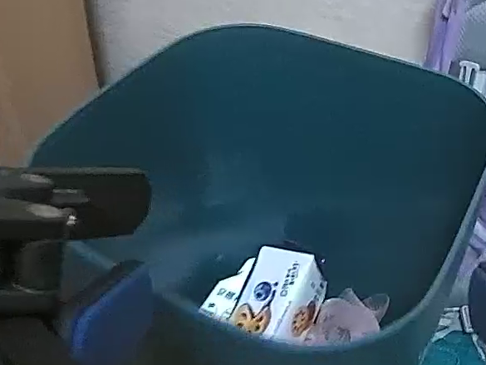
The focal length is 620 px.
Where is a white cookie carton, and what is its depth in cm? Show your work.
Pixel: (281, 293)
Edge pixels: (246, 278), (318, 310)
Apparent size = √((318 − 246)² + (310 − 278)²) = 79 px
True size ≈ 6.3 cm
Depth = focal length × true size / apparent size = 620 × 6.3 / 79 = 49.4 cm
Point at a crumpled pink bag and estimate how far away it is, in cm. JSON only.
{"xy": [351, 314], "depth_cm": 46.1}
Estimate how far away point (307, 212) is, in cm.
48.4
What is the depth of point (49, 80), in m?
0.796
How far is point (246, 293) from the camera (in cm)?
47.5
